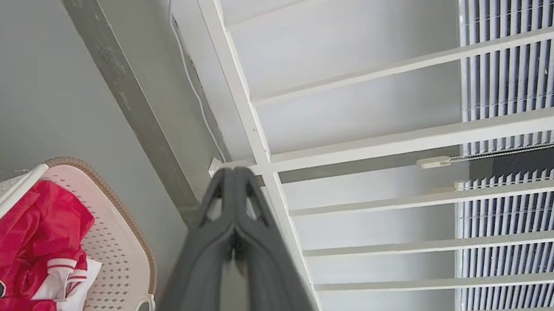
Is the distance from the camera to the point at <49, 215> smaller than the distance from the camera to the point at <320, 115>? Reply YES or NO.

YES.

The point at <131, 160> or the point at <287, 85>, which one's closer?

The point at <131, 160>.

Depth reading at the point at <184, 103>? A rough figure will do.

~35 inches.

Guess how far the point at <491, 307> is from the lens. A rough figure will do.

~48 inches.

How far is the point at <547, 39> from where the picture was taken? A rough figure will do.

~30 inches.

